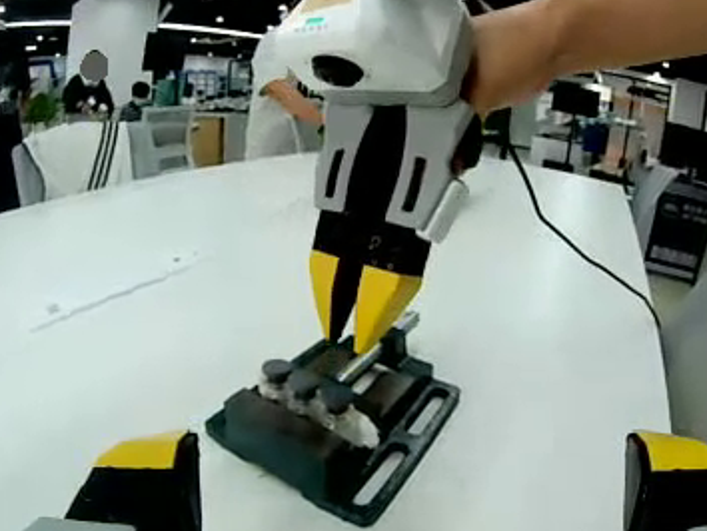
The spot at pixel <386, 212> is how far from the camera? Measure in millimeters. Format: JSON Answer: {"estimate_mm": 222}
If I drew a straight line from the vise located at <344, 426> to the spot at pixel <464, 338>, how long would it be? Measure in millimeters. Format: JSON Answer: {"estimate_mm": 226}
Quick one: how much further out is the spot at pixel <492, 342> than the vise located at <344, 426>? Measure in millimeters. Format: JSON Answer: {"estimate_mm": 183}
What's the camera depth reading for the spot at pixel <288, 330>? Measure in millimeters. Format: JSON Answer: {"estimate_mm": 422}
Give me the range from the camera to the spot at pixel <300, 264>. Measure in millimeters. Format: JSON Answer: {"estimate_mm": 582}
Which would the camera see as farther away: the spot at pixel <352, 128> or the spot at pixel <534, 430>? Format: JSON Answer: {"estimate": "spot at pixel <534, 430>"}
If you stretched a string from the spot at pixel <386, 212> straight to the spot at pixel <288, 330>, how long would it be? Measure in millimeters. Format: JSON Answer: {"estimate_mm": 236}
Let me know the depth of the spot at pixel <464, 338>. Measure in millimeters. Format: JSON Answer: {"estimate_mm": 426}
